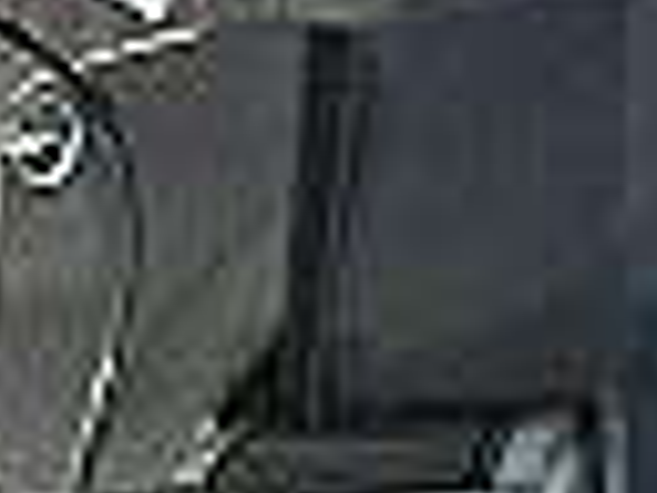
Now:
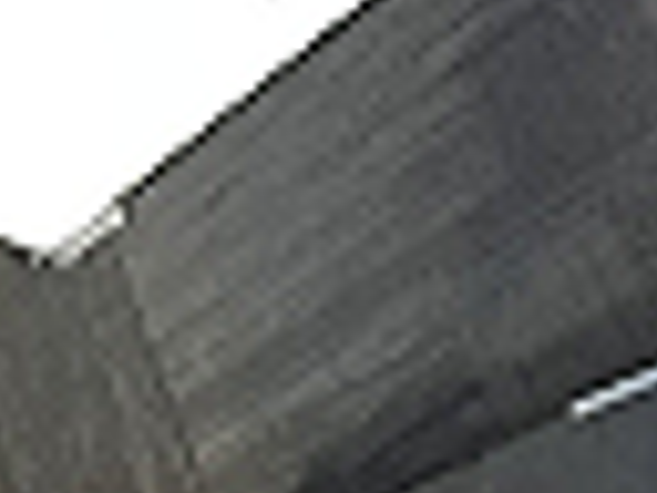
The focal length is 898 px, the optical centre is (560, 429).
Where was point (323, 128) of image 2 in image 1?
out of view
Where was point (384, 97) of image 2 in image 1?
out of view
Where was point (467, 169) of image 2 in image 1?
out of view
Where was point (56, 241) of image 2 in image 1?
out of view
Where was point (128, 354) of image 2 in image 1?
out of view
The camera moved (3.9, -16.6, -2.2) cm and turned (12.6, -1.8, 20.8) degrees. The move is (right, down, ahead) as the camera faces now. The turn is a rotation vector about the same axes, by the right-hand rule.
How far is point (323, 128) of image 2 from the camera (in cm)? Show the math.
Match in image 1: out of view, so can't triangulate
Estimated depth ≈ 88.2 cm
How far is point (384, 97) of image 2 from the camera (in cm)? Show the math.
Match in image 1: out of view, so can't triangulate
Estimated depth ≈ 85.9 cm
